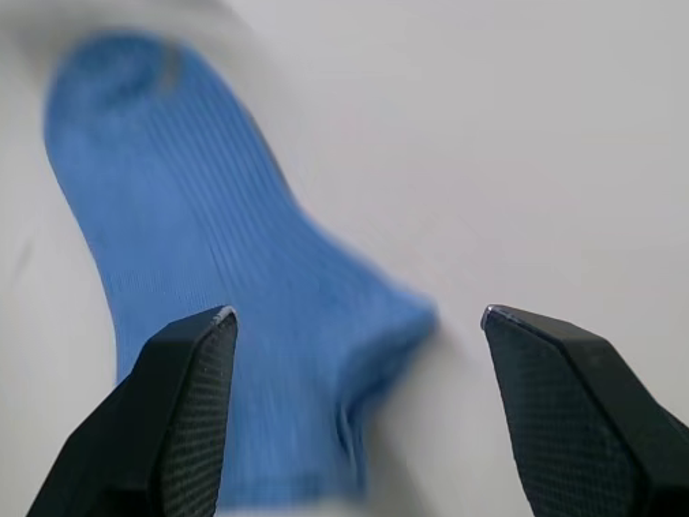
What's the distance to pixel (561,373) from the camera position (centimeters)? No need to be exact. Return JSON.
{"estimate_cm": 7}

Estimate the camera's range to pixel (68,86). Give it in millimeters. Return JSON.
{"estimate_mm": 248}

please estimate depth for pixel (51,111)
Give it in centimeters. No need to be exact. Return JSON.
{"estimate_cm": 25}

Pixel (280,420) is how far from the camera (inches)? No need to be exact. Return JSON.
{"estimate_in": 6}

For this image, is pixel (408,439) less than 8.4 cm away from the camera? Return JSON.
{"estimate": false}

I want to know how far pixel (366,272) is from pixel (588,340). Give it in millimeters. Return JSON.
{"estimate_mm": 95}

